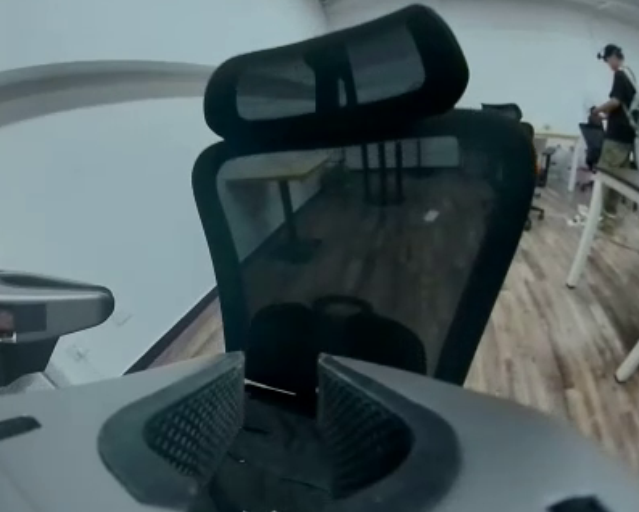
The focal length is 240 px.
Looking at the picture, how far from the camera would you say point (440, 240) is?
0.316 meters

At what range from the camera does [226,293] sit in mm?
431

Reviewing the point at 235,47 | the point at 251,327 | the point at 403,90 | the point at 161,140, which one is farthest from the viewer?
the point at 235,47

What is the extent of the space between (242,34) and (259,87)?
66.19 inches

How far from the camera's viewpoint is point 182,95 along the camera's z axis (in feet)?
3.480

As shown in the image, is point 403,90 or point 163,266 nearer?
point 403,90

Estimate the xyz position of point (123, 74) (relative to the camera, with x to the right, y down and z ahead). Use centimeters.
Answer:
(-88.6, -84.9, 71.9)

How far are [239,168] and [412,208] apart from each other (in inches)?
10.87

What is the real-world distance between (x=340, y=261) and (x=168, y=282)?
1.149 m

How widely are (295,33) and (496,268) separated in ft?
9.543

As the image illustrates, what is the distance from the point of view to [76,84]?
539 mm

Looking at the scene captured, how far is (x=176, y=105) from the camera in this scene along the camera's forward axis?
103.7 cm

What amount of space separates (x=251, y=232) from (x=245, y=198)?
5.9 cm

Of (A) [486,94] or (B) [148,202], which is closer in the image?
(B) [148,202]

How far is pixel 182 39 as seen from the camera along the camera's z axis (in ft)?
2.823

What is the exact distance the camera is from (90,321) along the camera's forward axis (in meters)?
0.124

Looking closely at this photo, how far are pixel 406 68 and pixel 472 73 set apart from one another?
12.781 ft

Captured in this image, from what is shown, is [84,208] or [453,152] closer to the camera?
[453,152]

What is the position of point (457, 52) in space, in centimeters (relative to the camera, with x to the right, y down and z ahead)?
(15.6, -21.0, 19.5)

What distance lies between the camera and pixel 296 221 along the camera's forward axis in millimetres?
375

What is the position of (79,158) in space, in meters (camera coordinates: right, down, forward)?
(-0.949, -0.387, 0.638)

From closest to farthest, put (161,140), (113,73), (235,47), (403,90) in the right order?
(403,90) < (113,73) < (161,140) < (235,47)

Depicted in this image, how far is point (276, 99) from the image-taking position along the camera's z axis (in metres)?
0.305
